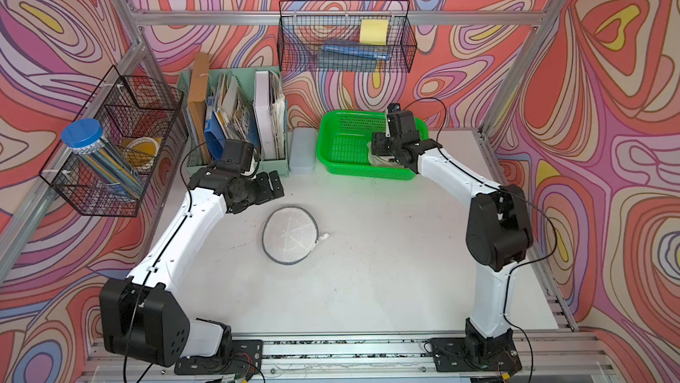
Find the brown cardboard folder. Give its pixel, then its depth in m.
(199, 92), 0.858 m
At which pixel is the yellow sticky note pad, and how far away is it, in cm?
(373, 32), 90.5 cm
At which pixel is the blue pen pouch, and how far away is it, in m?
(346, 48), 0.892 m
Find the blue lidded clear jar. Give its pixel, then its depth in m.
(85, 138), 0.578 m
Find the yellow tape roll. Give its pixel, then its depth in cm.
(141, 152), 71.3 cm
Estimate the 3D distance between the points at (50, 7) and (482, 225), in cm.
94.1
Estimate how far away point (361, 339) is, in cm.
78.5
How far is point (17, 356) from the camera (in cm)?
57.7
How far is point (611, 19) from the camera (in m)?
0.722
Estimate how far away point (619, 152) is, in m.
0.703
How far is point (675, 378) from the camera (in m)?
0.601
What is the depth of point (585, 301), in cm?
80.1
